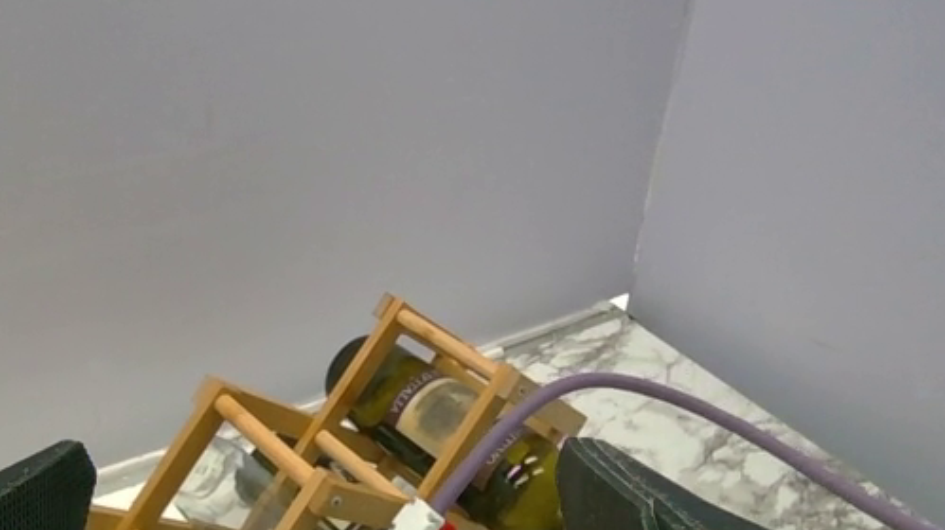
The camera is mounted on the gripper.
the green bottle at x=408, y=413 side-to-side offset: 1.6 in to the right
